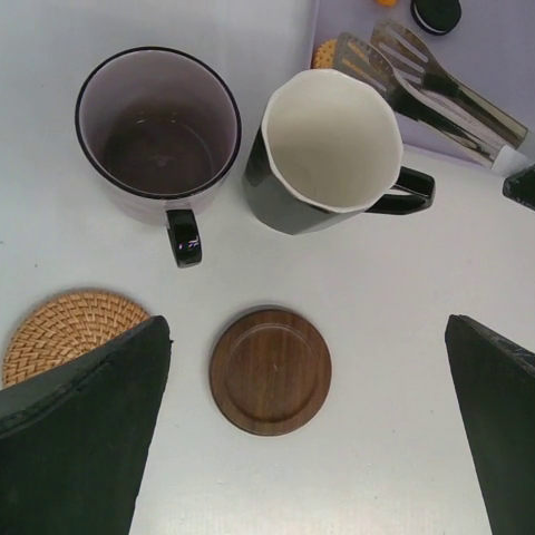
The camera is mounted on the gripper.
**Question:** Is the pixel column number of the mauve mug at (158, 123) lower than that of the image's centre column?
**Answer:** yes

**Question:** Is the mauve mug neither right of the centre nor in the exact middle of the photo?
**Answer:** yes

